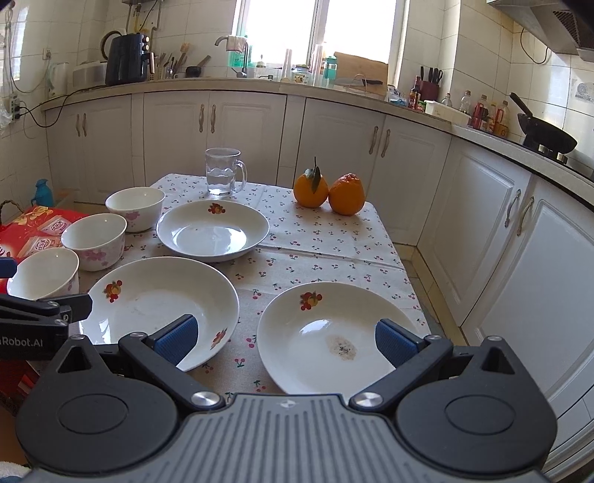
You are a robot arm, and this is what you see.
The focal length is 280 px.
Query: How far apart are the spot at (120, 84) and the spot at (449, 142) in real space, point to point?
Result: Around 174.9 cm, point to point.
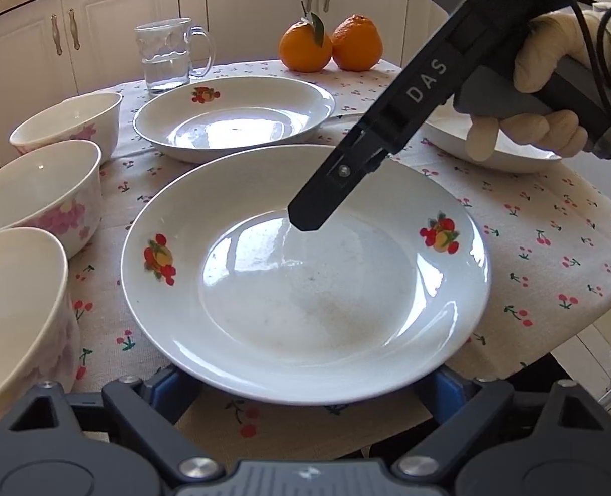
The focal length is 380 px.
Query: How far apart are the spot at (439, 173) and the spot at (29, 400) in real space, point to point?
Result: Around 30.5 cm, point to point.
